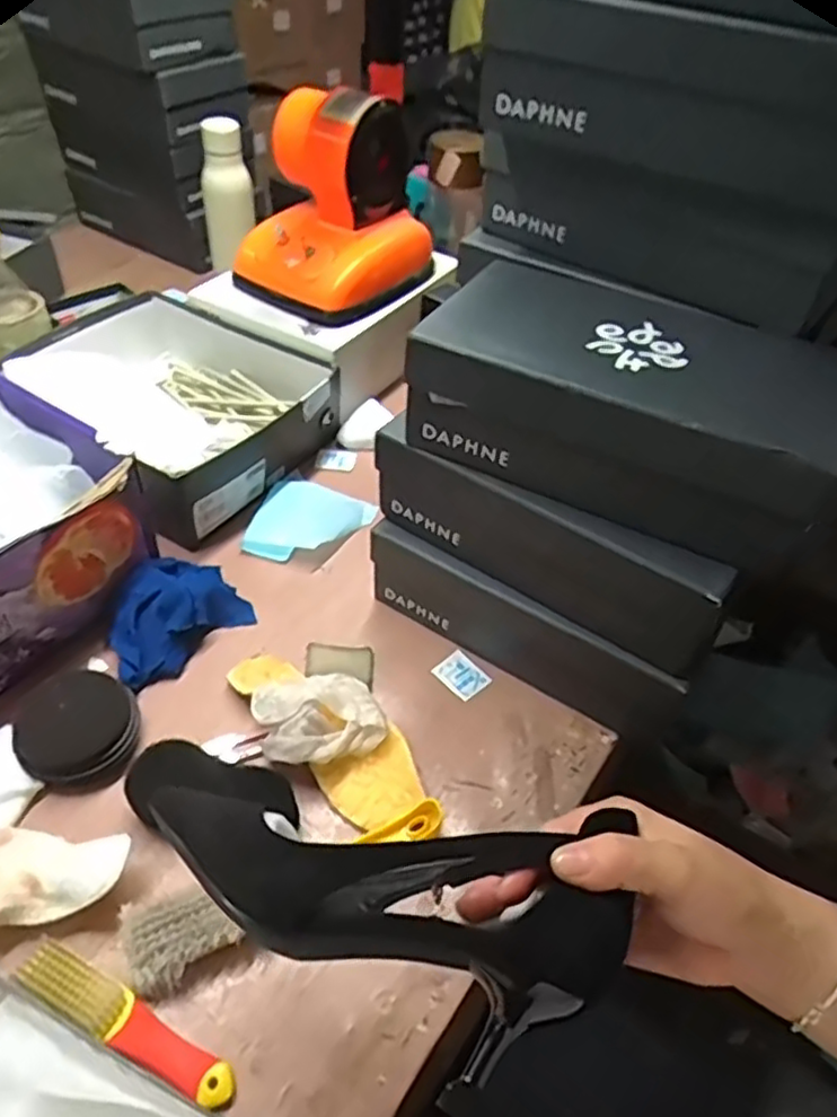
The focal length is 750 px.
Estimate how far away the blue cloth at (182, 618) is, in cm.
68.7
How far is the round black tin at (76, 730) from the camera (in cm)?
60.5
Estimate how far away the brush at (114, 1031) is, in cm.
47.5
